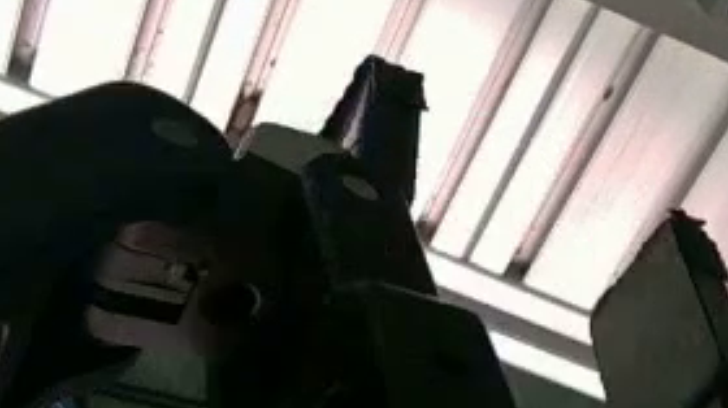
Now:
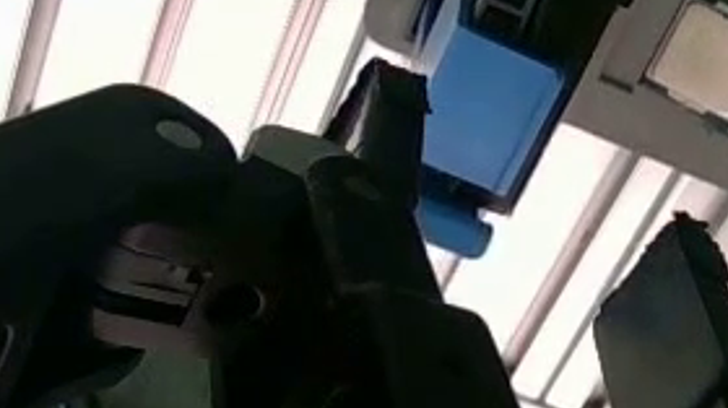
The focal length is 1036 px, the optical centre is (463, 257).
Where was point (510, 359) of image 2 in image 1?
[434, 215]
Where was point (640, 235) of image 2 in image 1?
[560, 77]
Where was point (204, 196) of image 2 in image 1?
on the gripper
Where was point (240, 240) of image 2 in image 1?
on the gripper
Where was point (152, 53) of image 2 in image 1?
out of view
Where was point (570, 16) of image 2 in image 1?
out of view
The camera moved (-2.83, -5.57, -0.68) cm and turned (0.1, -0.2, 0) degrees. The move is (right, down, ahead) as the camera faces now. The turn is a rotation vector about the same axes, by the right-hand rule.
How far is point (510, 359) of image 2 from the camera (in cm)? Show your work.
Same point in image 1: (434, 215)
Lens distortion: small
With the camera's turn undone = (434, 215) rotated by (-0.1, 0.2, 0) degrees = (438, 217)
Disparity in y = 217 - 359 = -142 px
Pixels from centre = 217 - 257 = -40 px
Depth = (focal length * move down - pixels from centre * move ahead) / disparity = (1036 * (-5.57) - (-40) * (-0.68)) / (-142) = (-5770.52 - 27.2) / (-142) = -5797.72 / (-142) = 40.8 cm
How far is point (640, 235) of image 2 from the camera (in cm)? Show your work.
Same point in image 1: (560, 77)
Lens distortion: small
With the camera's turn undone = (560, 77) rotated by (-0.1, 0.2, 0) degrees = (564, 79)
Disparity in y = 79 - 235 = -156 px
Pixels from centre = 79 - 257 = -178 px
Depth = (focal length * move down - pixels from centre * move ahead) / disparity = (1036 * (-5.57) - (-178) * (-0.68)) / (-156) = (-5770.52 - 121.04) / (-156) = -5891.56 / (-156) = 37.8 cm
